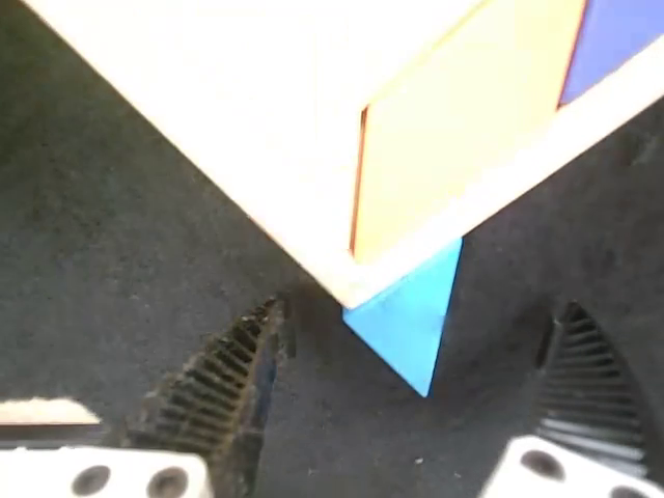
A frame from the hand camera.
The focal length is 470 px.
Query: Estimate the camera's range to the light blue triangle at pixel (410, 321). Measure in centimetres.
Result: 12.5 cm
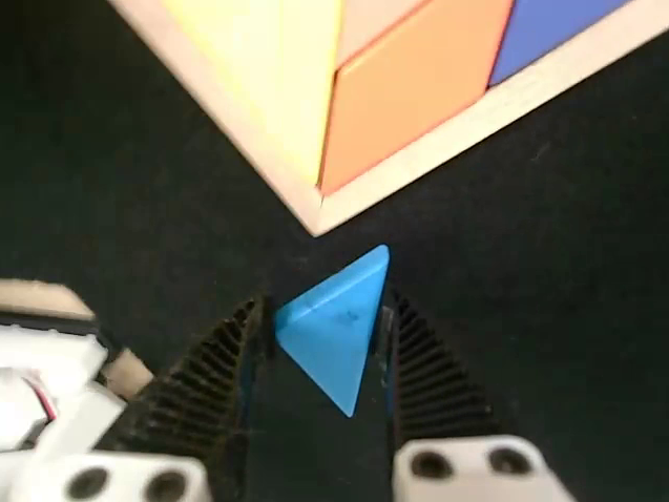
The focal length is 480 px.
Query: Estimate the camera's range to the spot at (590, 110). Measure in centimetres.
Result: 12.7 cm
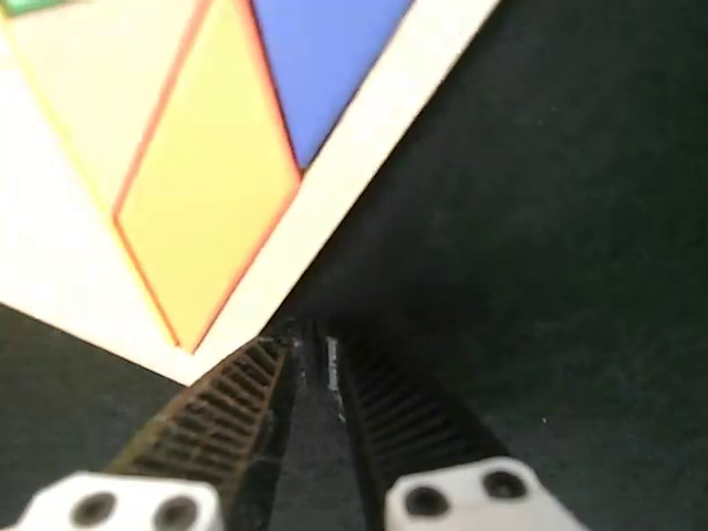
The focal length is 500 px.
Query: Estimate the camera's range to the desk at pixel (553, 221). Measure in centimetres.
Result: 9.8 cm
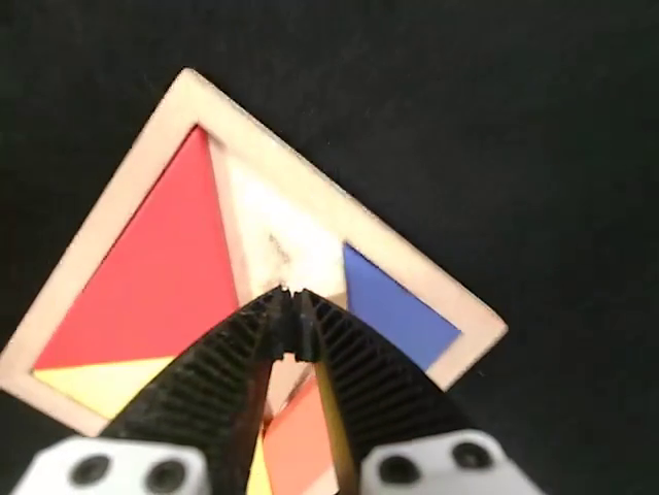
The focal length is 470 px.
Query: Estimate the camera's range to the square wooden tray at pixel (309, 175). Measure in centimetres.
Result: 13.2 cm
